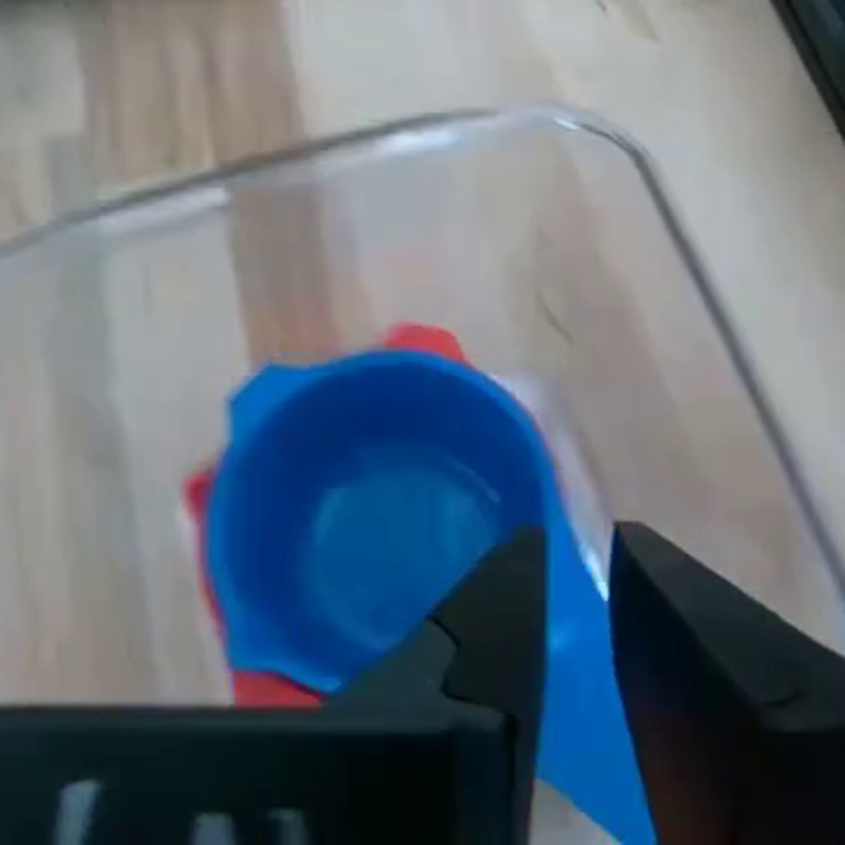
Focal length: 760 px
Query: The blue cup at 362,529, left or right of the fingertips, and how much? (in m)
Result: left: 0.049 m
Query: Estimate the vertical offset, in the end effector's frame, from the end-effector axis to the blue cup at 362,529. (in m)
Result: down: 0.040 m
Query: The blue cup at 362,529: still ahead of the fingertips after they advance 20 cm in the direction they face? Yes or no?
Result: no
